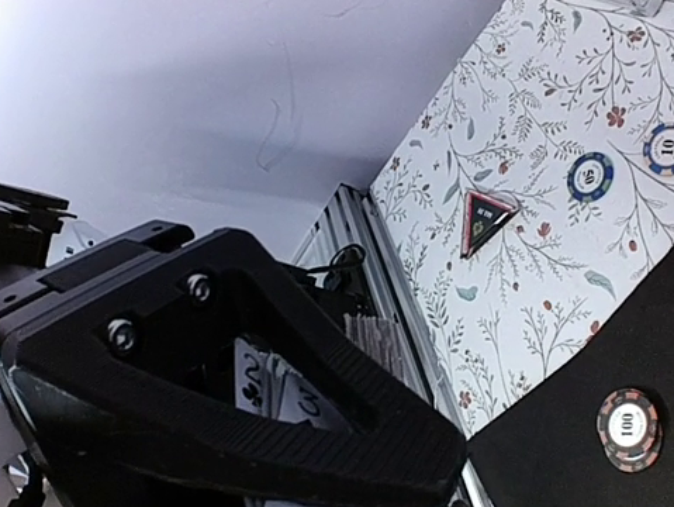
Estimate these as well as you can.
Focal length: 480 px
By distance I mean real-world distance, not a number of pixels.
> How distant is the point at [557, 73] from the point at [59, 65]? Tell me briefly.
~53.8 cm
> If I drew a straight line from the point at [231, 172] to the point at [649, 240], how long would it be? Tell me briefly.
About 51.2 cm.
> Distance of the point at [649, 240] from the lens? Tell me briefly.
Approximately 26.2 cm.
